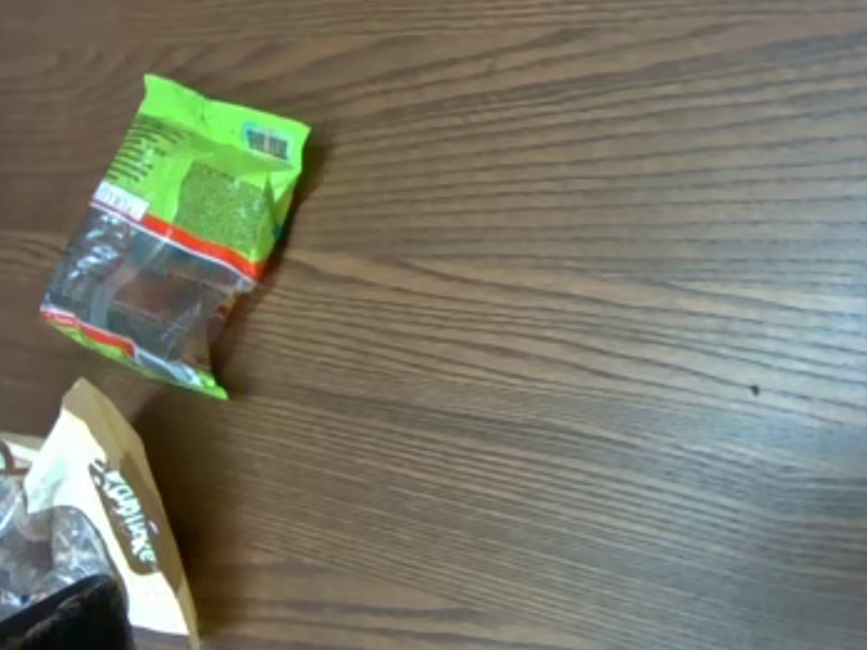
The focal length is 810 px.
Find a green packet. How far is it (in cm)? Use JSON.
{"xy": [183, 227], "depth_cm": 44.1}
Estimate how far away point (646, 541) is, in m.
0.356
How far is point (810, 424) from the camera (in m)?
0.335
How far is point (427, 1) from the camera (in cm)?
43.0
